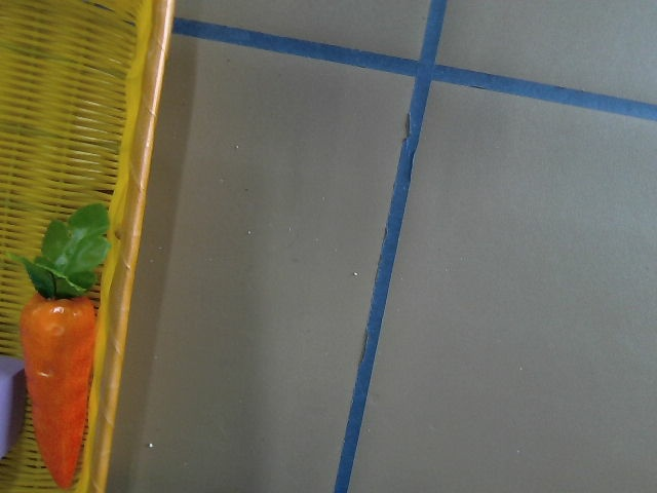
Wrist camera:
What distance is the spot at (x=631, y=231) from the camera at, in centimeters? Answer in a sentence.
The camera sees the spot at (x=631, y=231) at a depth of 32.4 cm.

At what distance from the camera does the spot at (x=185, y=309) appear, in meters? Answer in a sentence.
The spot at (x=185, y=309) sits 0.328 m from the camera.

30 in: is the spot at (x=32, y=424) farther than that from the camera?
no

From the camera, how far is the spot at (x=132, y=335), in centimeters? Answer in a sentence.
The camera is separated from the spot at (x=132, y=335) by 33.1 cm.

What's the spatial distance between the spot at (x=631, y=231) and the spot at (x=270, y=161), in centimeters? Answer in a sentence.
Going straight from the spot at (x=631, y=231) to the spot at (x=270, y=161) covers 25.0 cm.

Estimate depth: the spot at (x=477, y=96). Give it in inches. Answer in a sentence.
The camera is separated from the spot at (x=477, y=96) by 12.2 in.

